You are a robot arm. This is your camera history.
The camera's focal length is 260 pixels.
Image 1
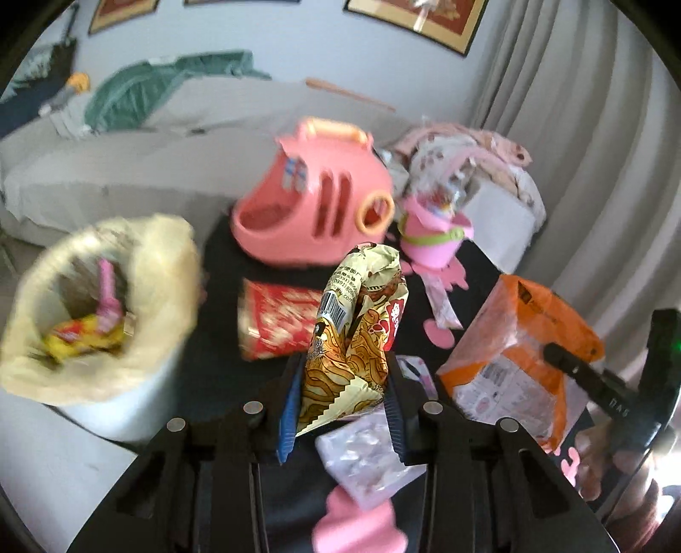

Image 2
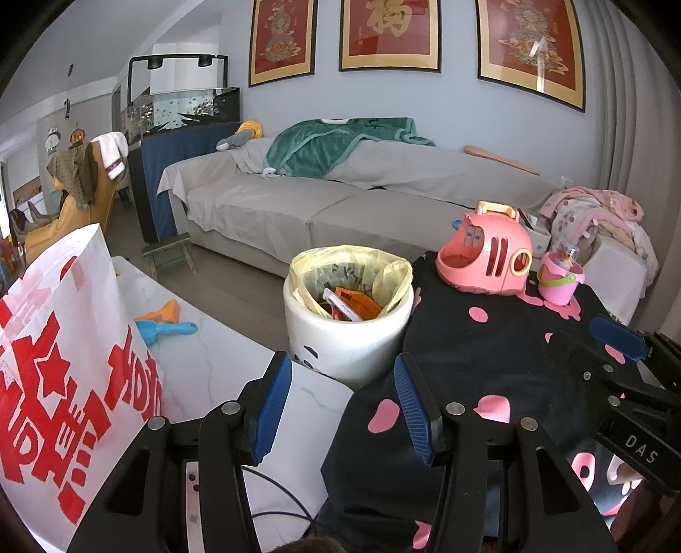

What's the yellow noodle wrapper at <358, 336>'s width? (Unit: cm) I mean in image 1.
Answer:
3.6 centimeters.
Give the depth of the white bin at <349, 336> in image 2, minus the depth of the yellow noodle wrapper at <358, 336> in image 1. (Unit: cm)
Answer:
26.1 centimeters.
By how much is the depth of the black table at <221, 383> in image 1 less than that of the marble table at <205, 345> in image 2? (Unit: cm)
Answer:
28.8 centimeters.
